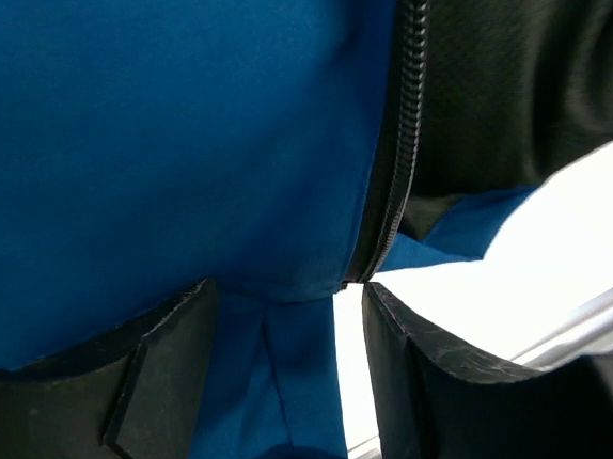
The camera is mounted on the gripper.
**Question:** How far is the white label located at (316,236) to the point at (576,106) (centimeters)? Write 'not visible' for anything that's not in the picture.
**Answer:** not visible

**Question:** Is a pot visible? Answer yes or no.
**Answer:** No.

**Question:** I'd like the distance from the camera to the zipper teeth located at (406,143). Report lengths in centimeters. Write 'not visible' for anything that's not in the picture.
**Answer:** 10.9 cm.

